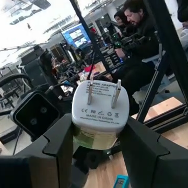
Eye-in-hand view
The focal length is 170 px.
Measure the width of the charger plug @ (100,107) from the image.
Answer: ~3.0 cm.
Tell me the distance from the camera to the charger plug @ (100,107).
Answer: ~8.9 cm.
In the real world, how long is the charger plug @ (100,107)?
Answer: ~4.3 cm.
